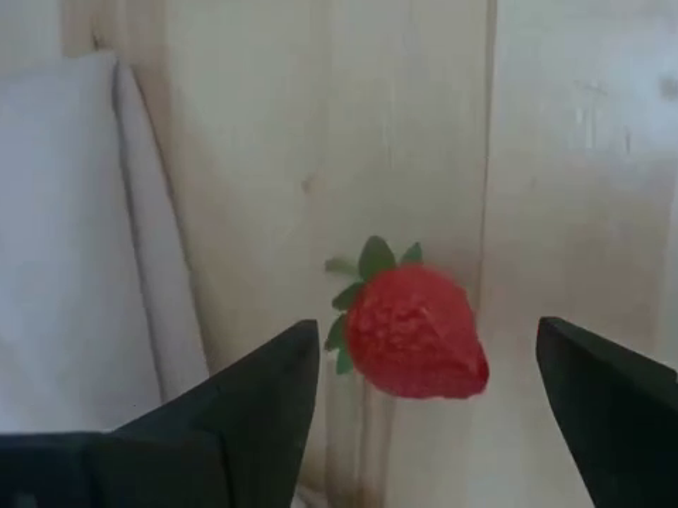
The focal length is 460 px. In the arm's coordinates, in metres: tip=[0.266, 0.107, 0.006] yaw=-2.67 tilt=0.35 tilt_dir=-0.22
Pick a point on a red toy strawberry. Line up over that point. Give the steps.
Red toy strawberry: pixel (410, 329)
Where the gripper would land: (430, 335)
Gap right in the picture ≈ -0.002 m
Gap up in the picture ≈ 0.005 m
Picture right, in the arm's axes = (cos(yaw), sin(yaw)) = (cos(-2.67), sin(-2.67)) = (-0.891, -0.454)
Picture up, in the arm's axes = (-sin(yaw), cos(yaw)) = (0.454, -0.891)
Move = gap right · picture right + gap up · picture up = -0.002 · (-0.891, -0.454) + 0.005 · (0.454, -0.891) = (0.004, -0.004) m
Goal = tip + move = (0.266, 0.107) + (0.004, -0.004) = (0.270, 0.103) m
Length of the move = √(0.004² + (-0.004)²) = 0.006 m
Lined up before moving (within 0.02 m)? 0.006 < 0.02, so yes
